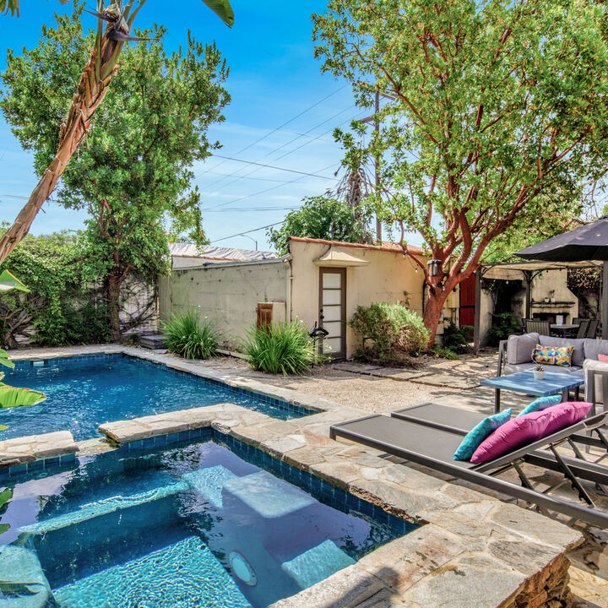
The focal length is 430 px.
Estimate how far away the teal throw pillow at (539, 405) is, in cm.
314.3
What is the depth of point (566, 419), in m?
3.002
